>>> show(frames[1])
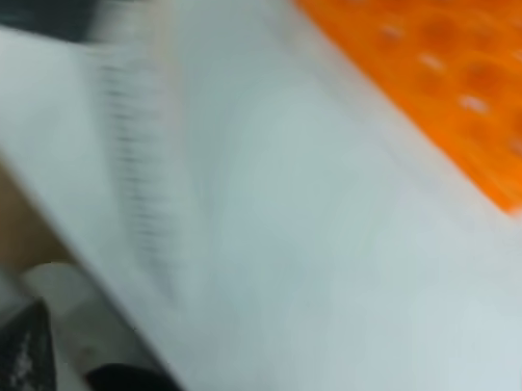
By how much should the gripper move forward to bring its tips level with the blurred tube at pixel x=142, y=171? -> 10.8 inches
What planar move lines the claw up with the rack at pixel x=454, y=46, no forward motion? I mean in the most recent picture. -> right 4.0 inches, up 0.5 inches
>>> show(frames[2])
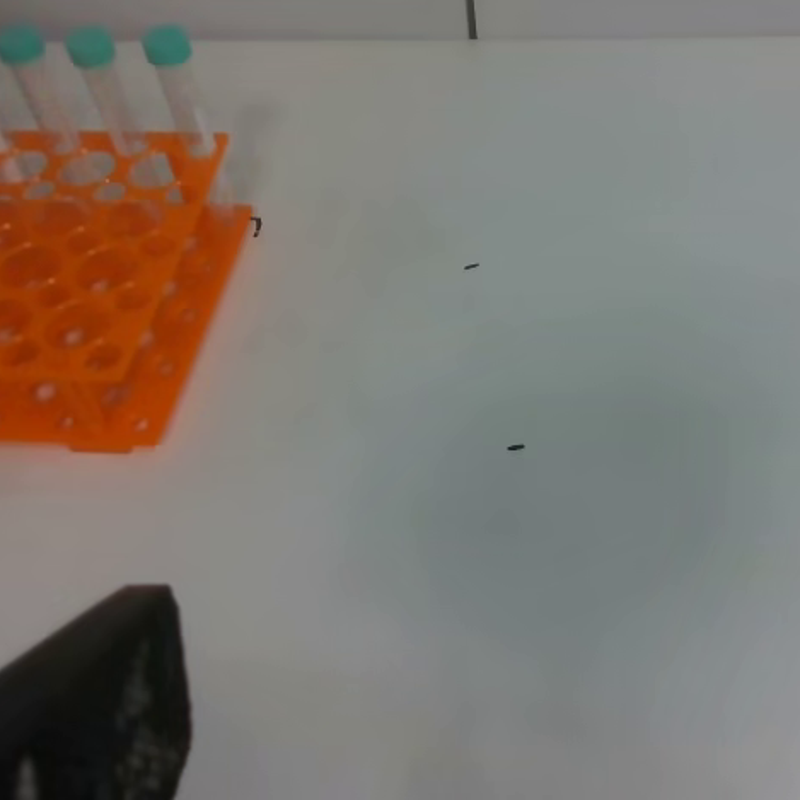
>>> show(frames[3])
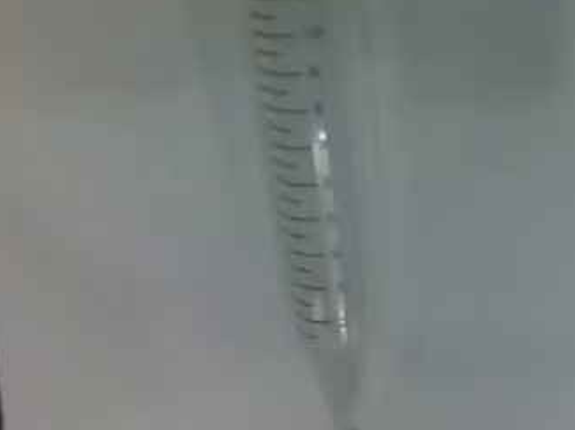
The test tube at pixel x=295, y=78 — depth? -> 7.7 inches
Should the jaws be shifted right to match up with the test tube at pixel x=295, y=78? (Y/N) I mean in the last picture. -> N
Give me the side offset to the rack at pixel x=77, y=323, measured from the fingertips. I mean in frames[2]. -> left 8.1 inches
